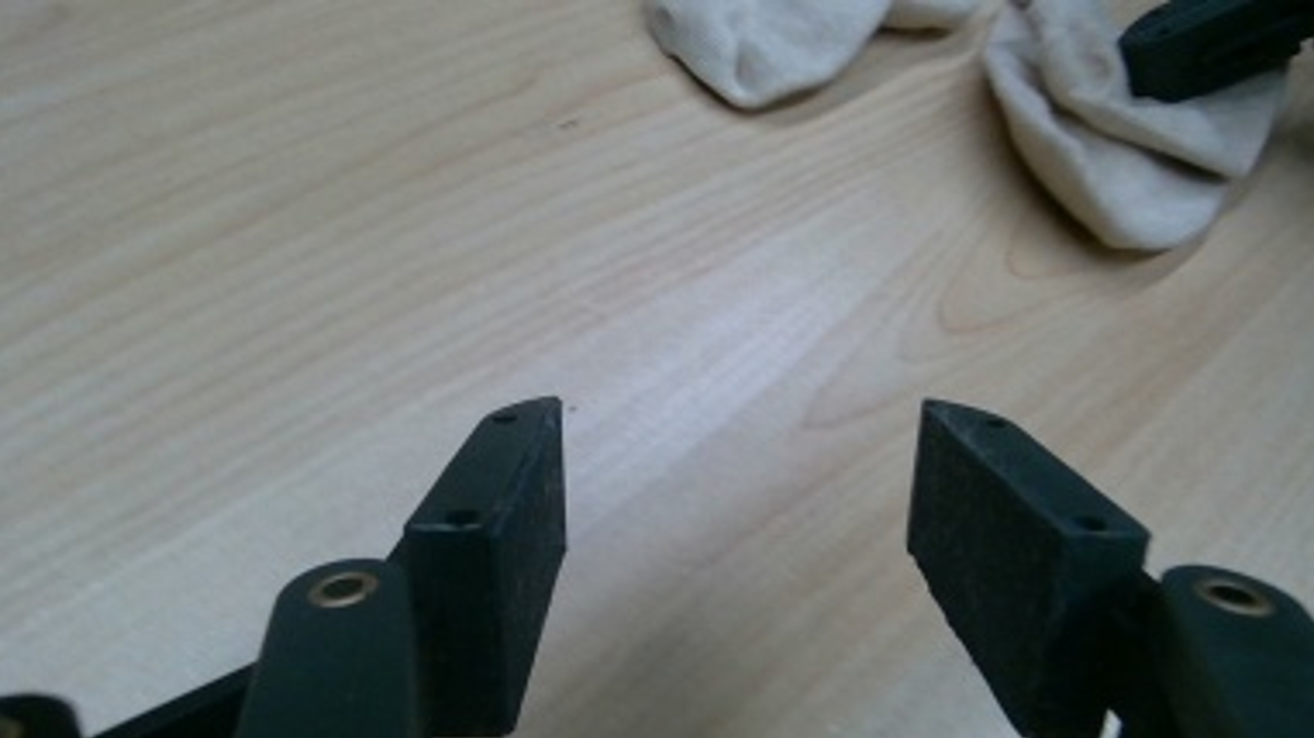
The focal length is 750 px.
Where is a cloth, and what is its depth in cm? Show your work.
Position in the image: (1132, 160)
Opposite edges: (991, 78), (1238, 176)
Size in pixels = sqrt((1238 - 991)**2 + (176 - 78)**2) = 266 px
True size ~ 7.3 cm
Depth = focal length * true size / size in pixels = 750 * 7.3 / 266 = 20.6 cm
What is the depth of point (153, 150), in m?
0.186
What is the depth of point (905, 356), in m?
0.174
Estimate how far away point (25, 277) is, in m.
0.163
